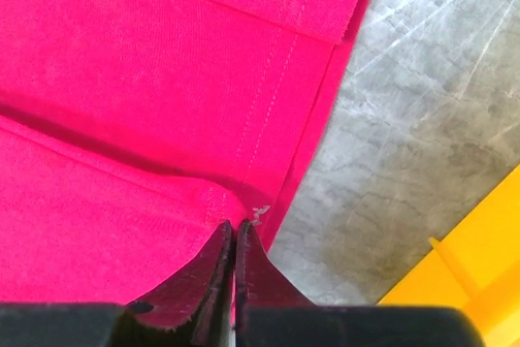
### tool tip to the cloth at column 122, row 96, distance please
67 mm

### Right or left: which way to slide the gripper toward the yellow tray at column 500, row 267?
Right

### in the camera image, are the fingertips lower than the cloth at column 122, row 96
Yes

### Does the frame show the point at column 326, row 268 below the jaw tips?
Yes

